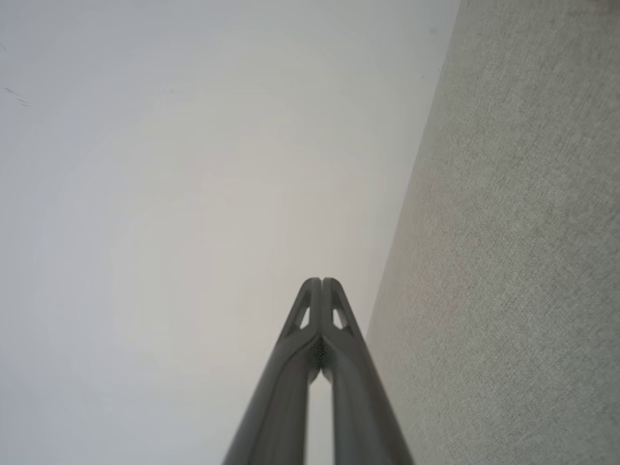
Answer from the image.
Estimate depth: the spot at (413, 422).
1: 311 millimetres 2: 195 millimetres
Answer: 1
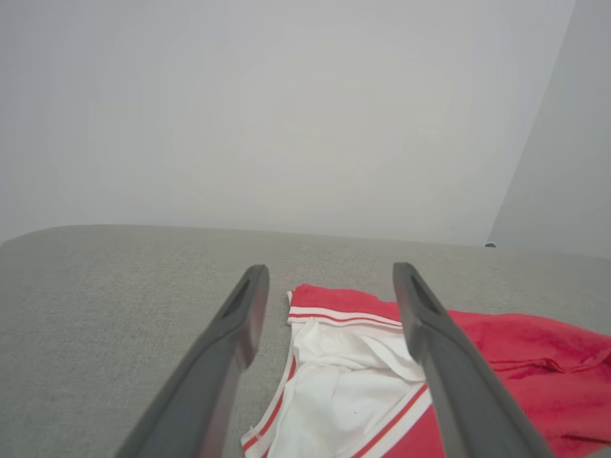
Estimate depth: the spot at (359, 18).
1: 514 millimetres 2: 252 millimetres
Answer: 1
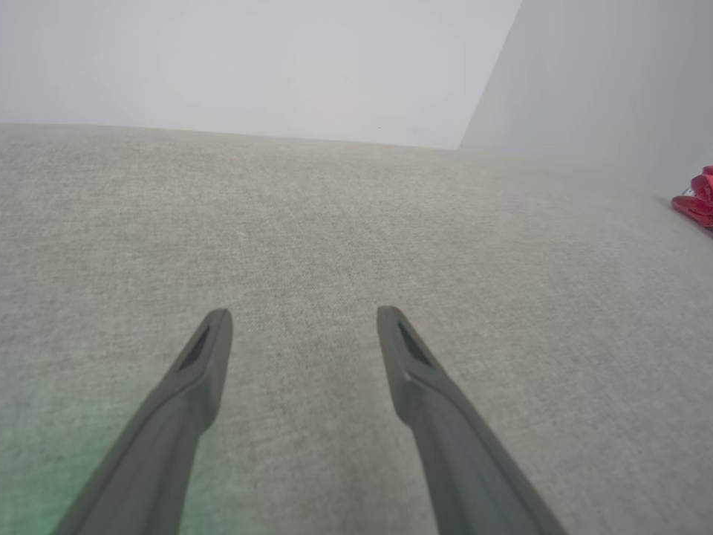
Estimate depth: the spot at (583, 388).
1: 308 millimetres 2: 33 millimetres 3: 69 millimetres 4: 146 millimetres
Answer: 4
